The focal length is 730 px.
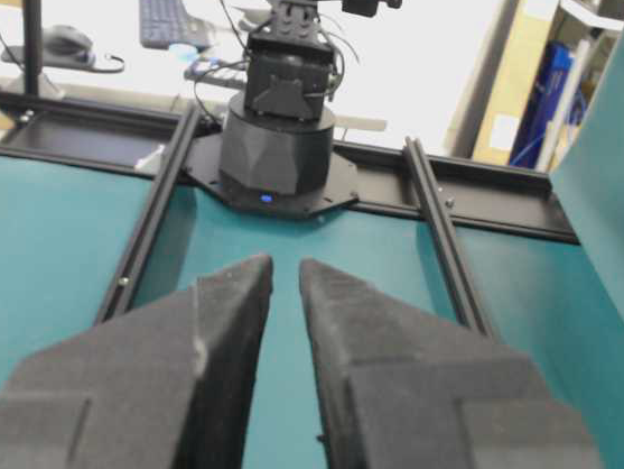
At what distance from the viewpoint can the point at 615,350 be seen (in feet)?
2.29

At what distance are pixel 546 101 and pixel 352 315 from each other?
8.106 ft

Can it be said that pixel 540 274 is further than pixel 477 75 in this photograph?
No

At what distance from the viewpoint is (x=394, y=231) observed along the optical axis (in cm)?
82.1

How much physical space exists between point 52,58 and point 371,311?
1.20 meters

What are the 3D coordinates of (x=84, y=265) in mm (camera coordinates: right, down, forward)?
(-207, 28, 661)

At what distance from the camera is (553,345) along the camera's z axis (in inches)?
27.00

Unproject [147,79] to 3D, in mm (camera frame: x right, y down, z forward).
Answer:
(-268, -253, 1188)

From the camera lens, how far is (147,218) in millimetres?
701

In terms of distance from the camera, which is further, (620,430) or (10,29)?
(10,29)

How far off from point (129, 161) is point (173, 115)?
0.13 meters

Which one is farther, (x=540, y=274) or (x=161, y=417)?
(x=540, y=274)

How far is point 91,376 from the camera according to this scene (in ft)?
0.26

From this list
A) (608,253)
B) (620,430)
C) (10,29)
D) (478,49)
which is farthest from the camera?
(478,49)

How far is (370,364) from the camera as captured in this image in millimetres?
83

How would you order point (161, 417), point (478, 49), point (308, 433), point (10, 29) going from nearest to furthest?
point (161, 417) → point (308, 433) → point (10, 29) → point (478, 49)

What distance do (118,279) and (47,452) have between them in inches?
21.88

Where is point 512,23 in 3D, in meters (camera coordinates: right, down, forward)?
(0.593, -0.624, 2.166)

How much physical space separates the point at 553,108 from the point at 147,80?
1.63 m

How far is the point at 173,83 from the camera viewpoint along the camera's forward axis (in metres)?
1.19

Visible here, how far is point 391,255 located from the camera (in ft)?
2.54

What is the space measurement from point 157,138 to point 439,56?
1.48 metres

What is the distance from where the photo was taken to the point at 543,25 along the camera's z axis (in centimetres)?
214.8
